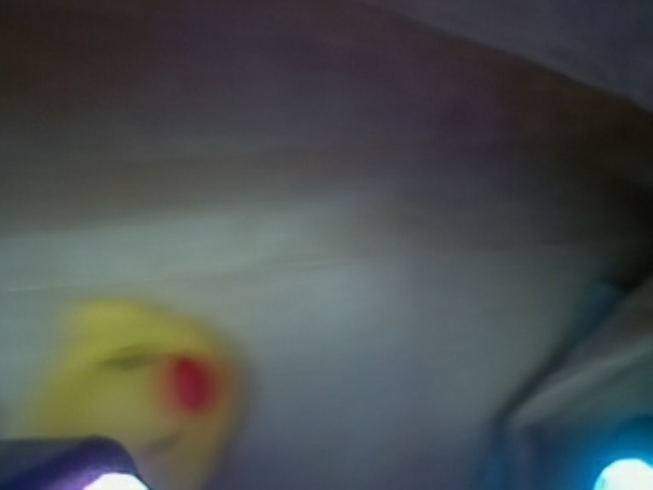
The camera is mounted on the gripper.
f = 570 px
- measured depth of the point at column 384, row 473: 0.094m.
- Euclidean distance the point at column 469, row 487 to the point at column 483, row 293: 0.034m.
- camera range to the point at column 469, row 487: 0.095m.
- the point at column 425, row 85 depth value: 0.105m.
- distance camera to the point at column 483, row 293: 0.099m.
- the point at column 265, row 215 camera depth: 0.099m.
